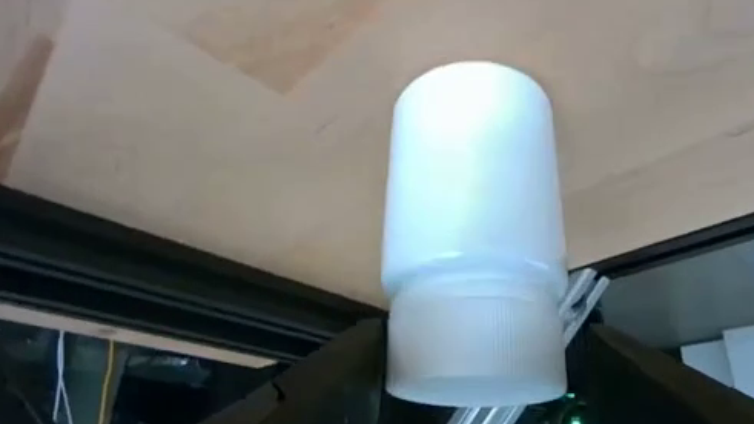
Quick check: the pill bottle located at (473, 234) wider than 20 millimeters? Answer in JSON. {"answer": true}
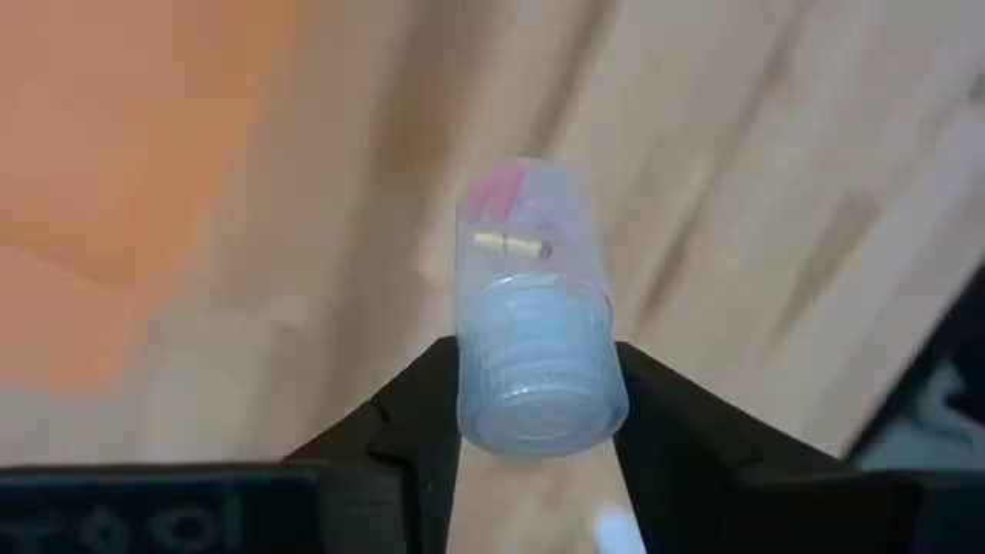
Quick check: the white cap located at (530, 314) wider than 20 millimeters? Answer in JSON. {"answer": true}
